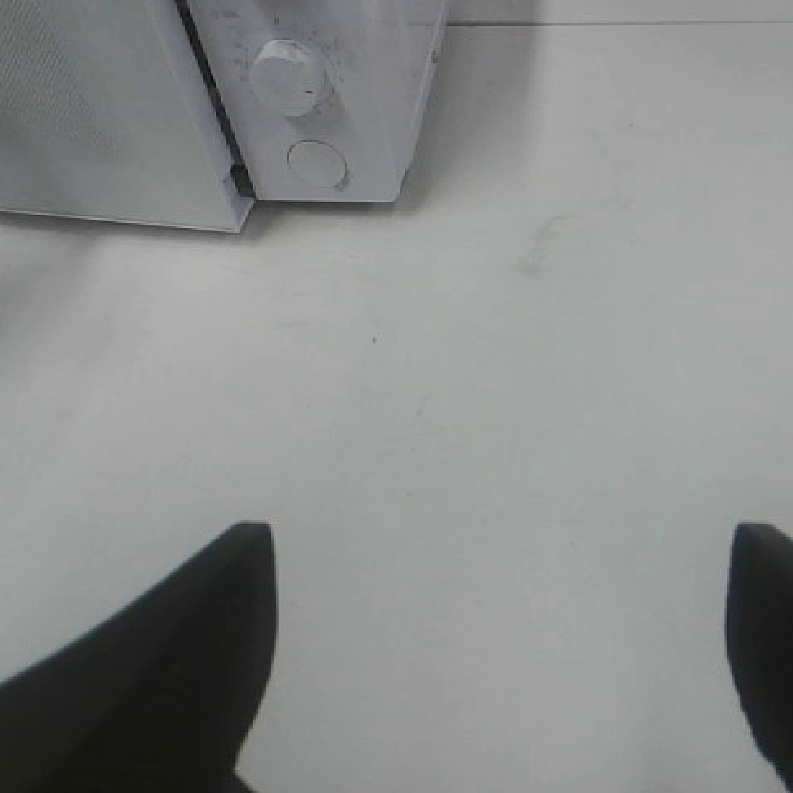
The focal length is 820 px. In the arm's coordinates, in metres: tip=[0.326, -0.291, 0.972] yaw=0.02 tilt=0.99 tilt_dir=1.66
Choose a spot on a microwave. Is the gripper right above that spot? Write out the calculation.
Microwave: at (331, 99)
Where the gripper would land: below the picture
Error right in the picture ≈ -0.108 m
Error up in the picture ≈ 0.348 m
Picture right, in the arm's axes = (cos(yaw), sin(yaw)) = (cos(0.02), sin(0.02)) = (1.000, 0.020)
Picture up, in the arm's axes = (-sin(yaw), cos(yaw)) = (-0.020, 1.000)
Move = error right × picture right + error up × picture up = -0.108 × (1.000, 0.020) + 0.348 × (-0.020, 1.000) = (-0.115, 0.346) m
New position = tip + move = (0.326, -0.291) + (-0.115, 0.346) = (0.211, 0.055) m
Distance to move = √((-0.115)² + 0.346²) = 0.365 m
Lined up (within 0.02 m)? 0.365 ≥ 0.02, so no
